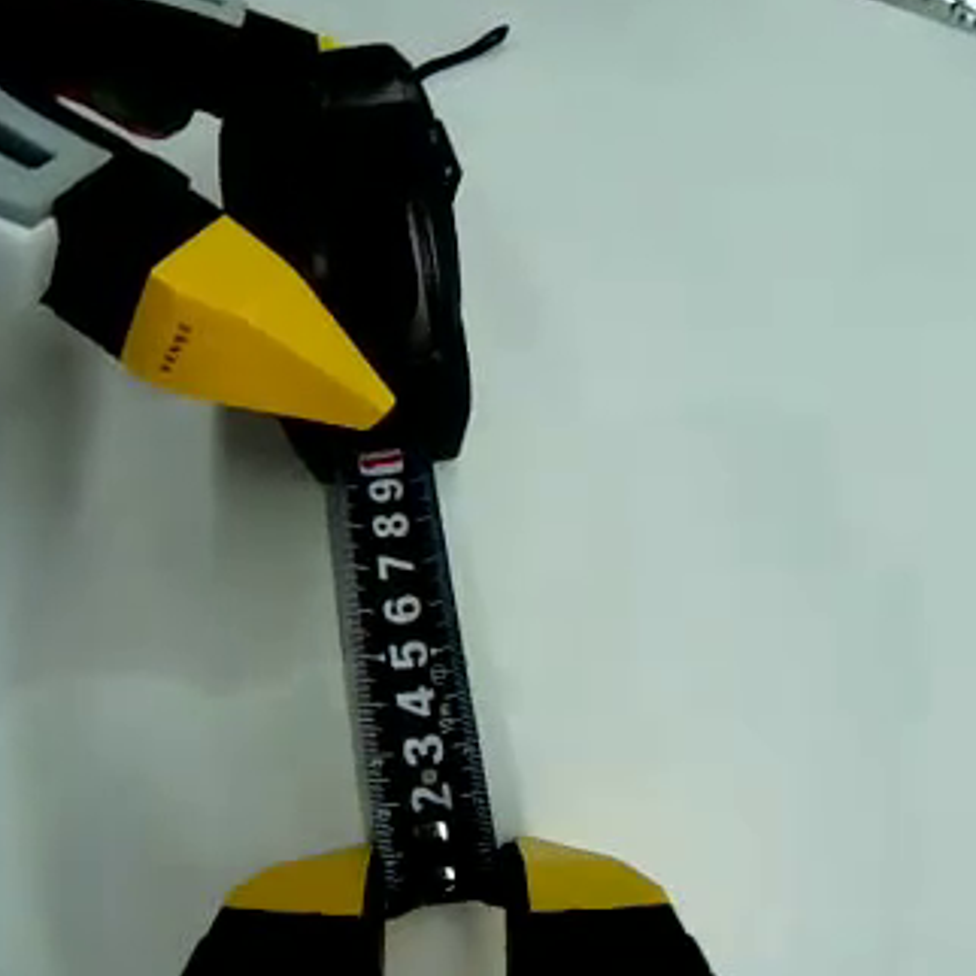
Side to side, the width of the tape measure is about 0.023 metres.
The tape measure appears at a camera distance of 0.115 metres.
